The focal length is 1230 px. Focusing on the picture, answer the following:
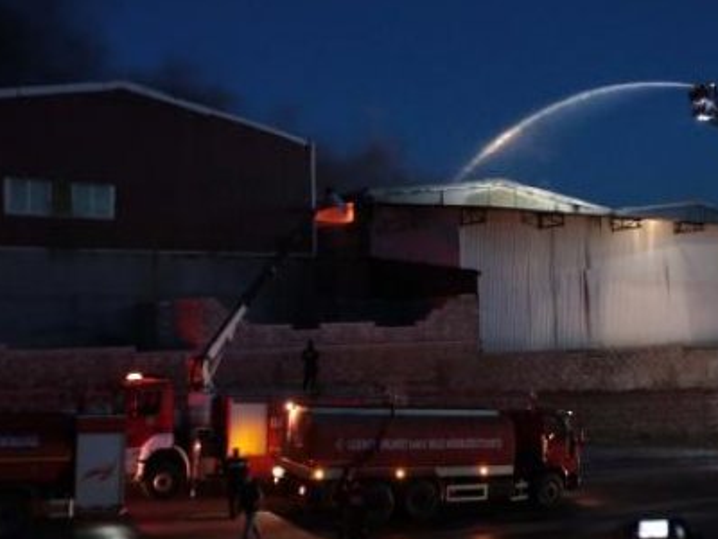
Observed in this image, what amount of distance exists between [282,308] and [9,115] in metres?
10.7

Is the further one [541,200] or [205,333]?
[541,200]

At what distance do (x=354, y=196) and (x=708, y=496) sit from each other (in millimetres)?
19840

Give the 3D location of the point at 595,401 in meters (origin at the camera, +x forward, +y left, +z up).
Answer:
(39.52, -7.58, -4.24)

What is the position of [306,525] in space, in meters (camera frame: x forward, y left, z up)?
(23.22, 1.00, -4.83)

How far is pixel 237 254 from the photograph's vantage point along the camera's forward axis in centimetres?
3959

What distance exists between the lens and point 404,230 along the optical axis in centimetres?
4262

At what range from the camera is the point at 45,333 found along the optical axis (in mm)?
35507

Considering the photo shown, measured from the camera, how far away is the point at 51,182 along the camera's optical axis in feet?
119

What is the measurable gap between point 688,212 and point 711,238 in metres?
9.83

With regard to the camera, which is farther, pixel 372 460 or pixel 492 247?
pixel 492 247

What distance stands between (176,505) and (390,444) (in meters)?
4.69

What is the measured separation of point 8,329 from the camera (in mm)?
34944

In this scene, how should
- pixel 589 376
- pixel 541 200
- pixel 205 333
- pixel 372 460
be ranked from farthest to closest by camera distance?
pixel 541 200 → pixel 589 376 → pixel 205 333 → pixel 372 460

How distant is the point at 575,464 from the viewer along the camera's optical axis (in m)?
26.8

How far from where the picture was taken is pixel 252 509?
2051 cm

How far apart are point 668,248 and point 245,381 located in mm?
20383

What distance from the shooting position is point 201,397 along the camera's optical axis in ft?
91.7

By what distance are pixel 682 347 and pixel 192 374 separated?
66.2 ft

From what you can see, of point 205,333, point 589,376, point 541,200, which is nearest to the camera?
point 205,333

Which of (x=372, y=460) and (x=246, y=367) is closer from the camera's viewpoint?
(x=372, y=460)

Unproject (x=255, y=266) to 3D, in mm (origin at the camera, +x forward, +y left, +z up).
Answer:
(39969, 3355, 88)

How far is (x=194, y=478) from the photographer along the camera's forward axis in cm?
2678
